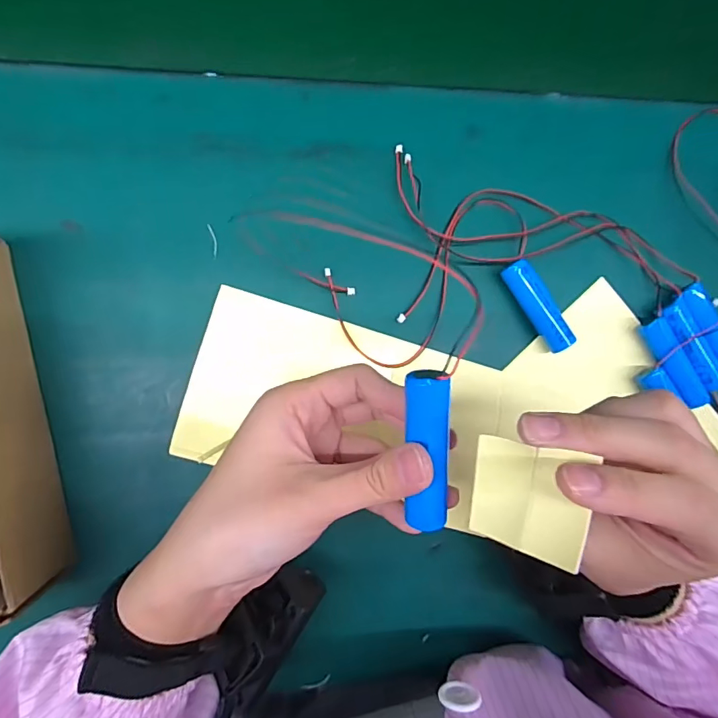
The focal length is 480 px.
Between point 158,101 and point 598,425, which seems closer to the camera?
point 598,425

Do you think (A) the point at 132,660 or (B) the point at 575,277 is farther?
(B) the point at 575,277

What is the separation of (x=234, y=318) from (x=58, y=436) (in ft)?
0.905

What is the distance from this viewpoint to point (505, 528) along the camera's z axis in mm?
175

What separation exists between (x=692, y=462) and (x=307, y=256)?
231mm

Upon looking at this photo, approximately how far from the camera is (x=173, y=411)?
0.296m

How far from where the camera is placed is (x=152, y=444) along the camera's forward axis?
0.293 metres

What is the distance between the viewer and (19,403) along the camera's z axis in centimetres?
26.2

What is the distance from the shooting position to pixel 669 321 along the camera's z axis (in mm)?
326

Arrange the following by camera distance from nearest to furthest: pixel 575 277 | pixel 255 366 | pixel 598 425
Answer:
pixel 598 425 < pixel 575 277 < pixel 255 366

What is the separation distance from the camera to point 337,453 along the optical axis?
0.769 ft

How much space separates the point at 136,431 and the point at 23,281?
0.114 metres

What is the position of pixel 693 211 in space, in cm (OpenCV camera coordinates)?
(23.9, -10.5, 34.0)

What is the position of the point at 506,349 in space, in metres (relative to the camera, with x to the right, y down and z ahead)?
(0.101, -0.006, 0.327)

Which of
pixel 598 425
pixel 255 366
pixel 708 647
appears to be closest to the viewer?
pixel 598 425

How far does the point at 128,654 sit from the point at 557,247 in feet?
1.087

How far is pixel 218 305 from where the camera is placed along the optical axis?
1.755 ft

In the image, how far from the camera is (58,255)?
0.944ft

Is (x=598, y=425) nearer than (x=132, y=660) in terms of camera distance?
Yes

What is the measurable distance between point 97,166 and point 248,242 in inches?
3.96

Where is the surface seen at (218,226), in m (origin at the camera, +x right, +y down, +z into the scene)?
(-0.089, -0.084, 0.304)

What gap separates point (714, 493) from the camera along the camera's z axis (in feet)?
0.549
